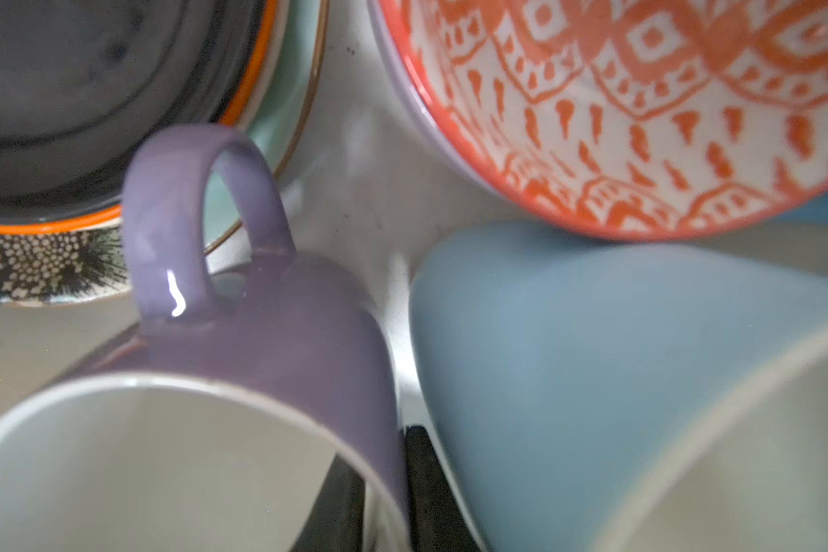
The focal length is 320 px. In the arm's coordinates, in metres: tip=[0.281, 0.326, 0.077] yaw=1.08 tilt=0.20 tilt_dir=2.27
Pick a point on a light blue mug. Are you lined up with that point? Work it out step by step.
Light blue mug: pixel (634, 379)
Where the gripper would land: (372, 334)
Error right in the image ≈ 0.032 m
Error up in the image ≈ 0.048 m (as if seen from straight overhead; perspective puts the point's pixel below the landing spot)
Image right, in the arm's axes = (cos(yaw), sin(yaw)) = (cos(1.08), sin(1.08)) = (0.471, 0.882)
Image up, in the arm's axes = (-sin(yaw), cos(yaw)) = (-0.882, 0.471)
Move = error right × image right + error up × image up = 0.032 × (0.471, 0.882) + 0.048 × (-0.882, 0.471) = (-0.027, 0.051) m
Target = tip + move = (0.281, 0.326) + (-0.027, 0.051) = (0.254, 0.377) m
Distance to move = √((-0.027)² + 0.051²) = 0.058 m
Lined up (within 0.02 m)? 0.058 ≥ 0.02, so no
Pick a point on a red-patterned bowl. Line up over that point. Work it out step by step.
Red-patterned bowl: pixel (640, 105)
Where the gripper would land: (372, 334)
Error right in the image ≈ 0.073 m
Error up in the image ≈ 0.089 m
Image right, in the arm's axes = (cos(yaw), sin(yaw)) = (cos(1.08), sin(1.08)) = (0.471, 0.882)
Image up, in the arm's axes = (-sin(yaw), cos(yaw)) = (-0.882, 0.471)
Move = error right × image right + error up × image up = 0.073 × (0.471, 0.882) + 0.089 × (-0.882, 0.471) = (-0.044, 0.106) m
Target = tip + move = (0.281, 0.326) + (-0.044, 0.106) = (0.237, 0.432) m
Distance to move = √((-0.044)² + 0.106²) = 0.115 m
Lined up to begin with (within 0.02 m)? 0.115 ≥ 0.02, so no
